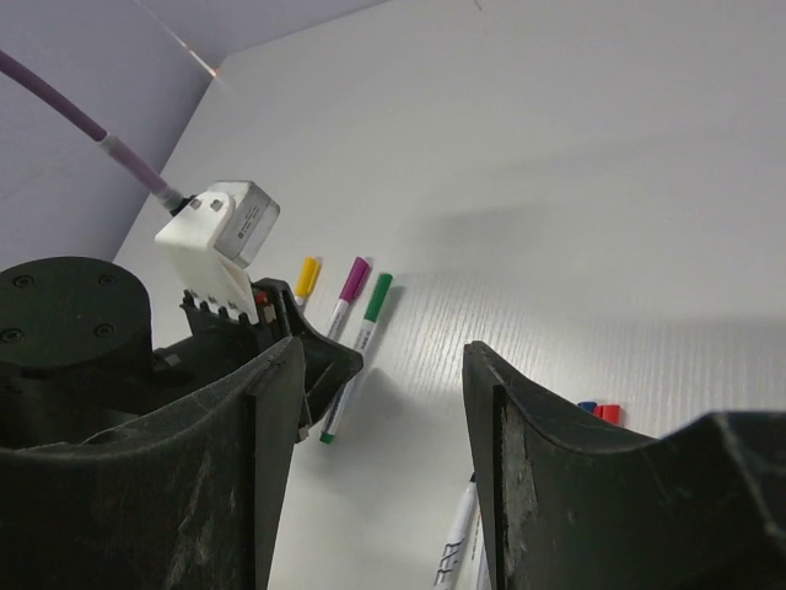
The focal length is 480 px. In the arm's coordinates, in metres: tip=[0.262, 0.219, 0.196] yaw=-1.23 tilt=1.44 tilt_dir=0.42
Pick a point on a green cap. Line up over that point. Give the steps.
Green cap: at (383, 282)
Spot straight below the gripper: (551, 458)
Offset right in the picture ≈ -0.113 m
Offset up in the picture ≈ 0.150 m
Picture right, in the arm's axes = (cos(yaw), sin(yaw)) = (cos(-1.23), sin(-1.23)) = (0.334, -0.942)
Picture up, in the arm's axes = (-sin(yaw), cos(yaw)) = (0.942, 0.334)
Move = offset right × picture right + offset up × picture up = -0.113 × (0.334, -0.942) + 0.150 × (0.942, 0.334) = (0.104, 0.157) m
Goal = tip + move = (0.262, 0.219) + (0.104, 0.157) = (0.366, 0.376) m
Distance to move = √(0.104² + 0.157²) = 0.188 m
Lined up already (within 0.02 m)? 0.188 ≥ 0.02, so no
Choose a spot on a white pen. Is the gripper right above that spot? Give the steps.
White pen: at (448, 568)
Spot straight below the gripper: (551, 458)
Offset right in the picture ≈ -0.069 m
Offset up in the picture ≈ -0.057 m
Picture right, in the arm's axes = (cos(yaw), sin(yaw)) = (cos(-1.23), sin(-1.23)) = (0.334, -0.942)
Picture up, in the arm's axes = (-sin(yaw), cos(yaw)) = (0.942, 0.334)
Move = offset right × picture right + offset up × picture up = -0.069 × (0.334, -0.942) + (-0.057) × (0.942, 0.334) = (-0.077, 0.046) m
Goal = tip + move = (0.262, 0.219) + (-0.077, 0.046) = (0.185, 0.265) m
Distance to move = √((-0.077)² + 0.046²) = 0.090 m
Lined up (within 0.02 m)? 0.090 ≥ 0.02, so no
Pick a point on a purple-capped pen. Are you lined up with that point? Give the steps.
Purple-capped pen: at (361, 269)
Spot straight below the gripper: (551, 458)
Offset right in the picture ≈ -0.138 m
Offset up in the picture ≈ 0.171 m
Picture right, in the arm's axes = (cos(yaw), sin(yaw)) = (cos(-1.23), sin(-1.23)) = (0.334, -0.942)
Picture up, in the arm's axes = (-sin(yaw), cos(yaw)) = (0.942, 0.334)
Move = offset right × picture right + offset up × picture up = -0.138 × (0.334, -0.942) + 0.171 × (0.942, 0.334) = (0.115, 0.187) m
Goal = tip + move = (0.262, 0.219) + (0.115, 0.187) = (0.377, 0.406) m
Distance to move = √(0.115² + 0.187²) = 0.220 m
Lined up (within 0.02 m)? 0.220 ≥ 0.02, so no
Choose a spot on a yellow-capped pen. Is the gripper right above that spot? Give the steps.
Yellow-capped pen: at (310, 273)
Spot straight below the gripper: (551, 458)
Offset right in the picture ≈ -0.196 m
Offset up in the picture ≈ 0.185 m
Picture right, in the arm's axes = (cos(yaw), sin(yaw)) = (cos(-1.23), sin(-1.23)) = (0.334, -0.942)
Picture up, in the arm's axes = (-sin(yaw), cos(yaw)) = (0.942, 0.334)
Move = offset right × picture right + offset up × picture up = -0.196 × (0.334, -0.942) + 0.185 × (0.942, 0.334) = (0.109, 0.246) m
Goal = tip + move = (0.262, 0.219) + (0.109, 0.246) = (0.371, 0.465) m
Distance to move = √(0.109² + 0.246²) = 0.269 m
Lined up (within 0.02 m)? 0.269 ≥ 0.02, so no
